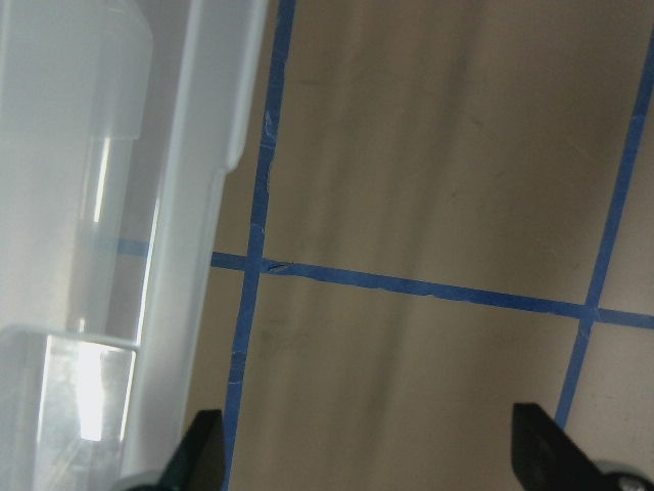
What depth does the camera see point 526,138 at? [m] 0.312 metres
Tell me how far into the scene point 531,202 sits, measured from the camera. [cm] 32.0 centimetres
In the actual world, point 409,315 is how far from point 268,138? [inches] 6.0 inches
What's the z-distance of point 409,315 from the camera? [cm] 32.8 centimetres
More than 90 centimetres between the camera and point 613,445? no
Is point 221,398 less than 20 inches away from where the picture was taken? yes
